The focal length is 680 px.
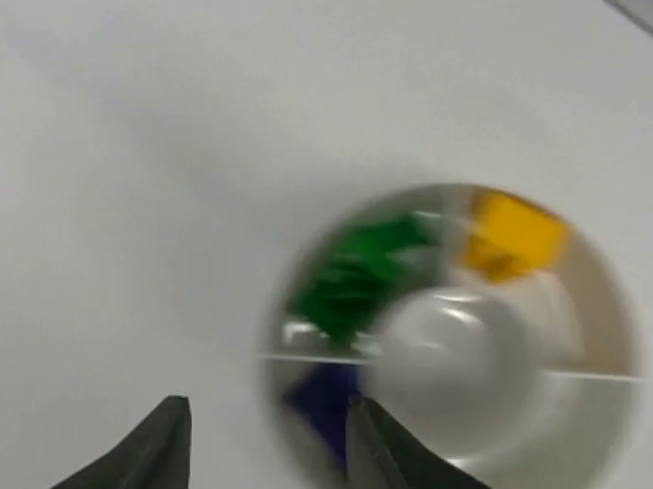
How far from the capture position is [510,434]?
13.04 inches

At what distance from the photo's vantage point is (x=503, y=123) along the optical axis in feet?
1.22

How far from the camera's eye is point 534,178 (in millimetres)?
368

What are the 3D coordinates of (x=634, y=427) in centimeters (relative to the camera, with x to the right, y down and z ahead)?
(15.9, 9.5, 35.1)

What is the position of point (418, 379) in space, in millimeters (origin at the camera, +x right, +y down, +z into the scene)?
(45, 67, 334)

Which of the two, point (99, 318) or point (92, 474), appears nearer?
point (92, 474)

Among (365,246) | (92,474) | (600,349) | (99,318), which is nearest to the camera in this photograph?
(92,474)

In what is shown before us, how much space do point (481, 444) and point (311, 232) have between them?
5.47 inches

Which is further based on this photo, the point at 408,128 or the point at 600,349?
the point at 408,128

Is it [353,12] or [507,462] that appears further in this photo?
[353,12]

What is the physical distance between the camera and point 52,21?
386mm

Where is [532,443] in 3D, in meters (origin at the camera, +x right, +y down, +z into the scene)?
(0.101, 0.098, 0.332)

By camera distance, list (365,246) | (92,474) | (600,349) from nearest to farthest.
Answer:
(92,474), (365,246), (600,349)

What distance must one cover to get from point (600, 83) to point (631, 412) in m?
0.17

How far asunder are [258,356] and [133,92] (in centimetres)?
16.2

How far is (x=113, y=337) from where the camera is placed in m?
0.36

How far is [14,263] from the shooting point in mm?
371

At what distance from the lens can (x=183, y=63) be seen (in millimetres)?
381

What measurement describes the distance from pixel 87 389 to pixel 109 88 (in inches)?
6.59

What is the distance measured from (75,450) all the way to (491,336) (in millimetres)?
231

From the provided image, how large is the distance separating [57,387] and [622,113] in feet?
1.10

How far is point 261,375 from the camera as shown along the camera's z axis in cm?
36.0

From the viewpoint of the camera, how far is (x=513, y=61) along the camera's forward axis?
37.5 centimetres
